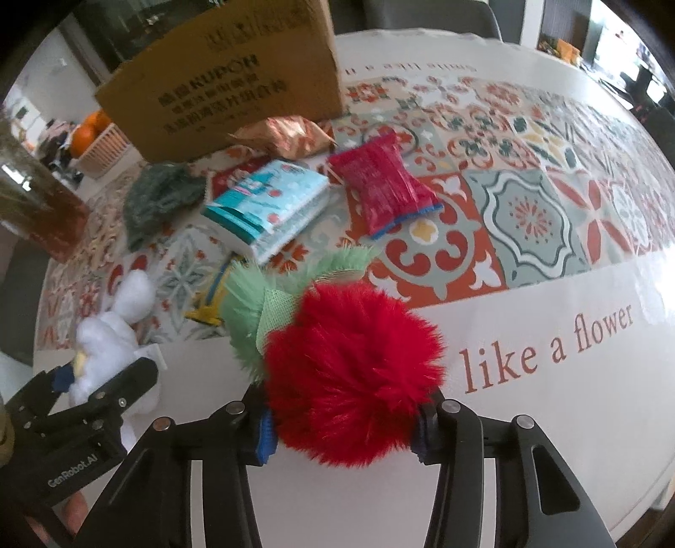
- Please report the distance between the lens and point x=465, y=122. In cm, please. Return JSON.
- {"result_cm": 19.8}
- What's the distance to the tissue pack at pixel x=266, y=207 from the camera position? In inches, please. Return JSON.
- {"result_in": 5.6}
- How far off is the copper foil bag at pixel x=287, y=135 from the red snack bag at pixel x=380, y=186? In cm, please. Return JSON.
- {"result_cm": 8.5}
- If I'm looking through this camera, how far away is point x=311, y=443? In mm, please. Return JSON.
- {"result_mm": 78}
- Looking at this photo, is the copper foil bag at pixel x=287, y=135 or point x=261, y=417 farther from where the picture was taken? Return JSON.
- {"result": "copper foil bag at pixel x=287, y=135"}
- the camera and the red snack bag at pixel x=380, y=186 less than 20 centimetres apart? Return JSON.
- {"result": true}
